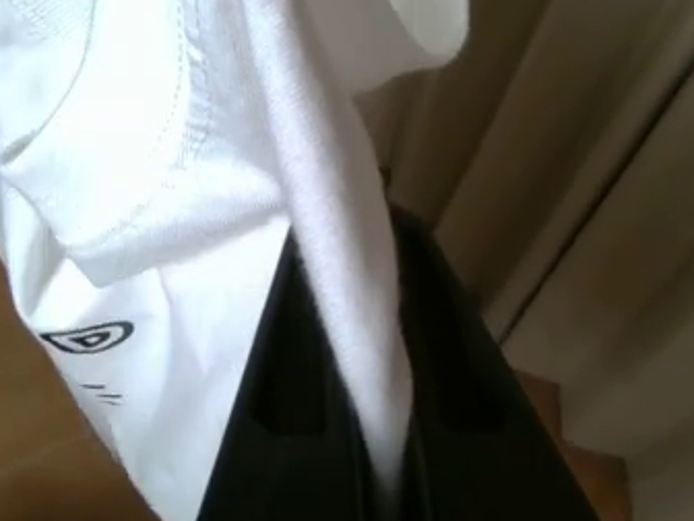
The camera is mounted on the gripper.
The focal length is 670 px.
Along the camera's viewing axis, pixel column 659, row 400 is 1.132 m out.
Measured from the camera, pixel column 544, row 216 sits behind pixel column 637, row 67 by 0.293 m.
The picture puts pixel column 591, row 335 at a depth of 1.173 m.
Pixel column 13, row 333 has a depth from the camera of 1.215 m.
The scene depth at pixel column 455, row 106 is 1.131 m.
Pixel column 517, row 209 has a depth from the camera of 1.163 m.
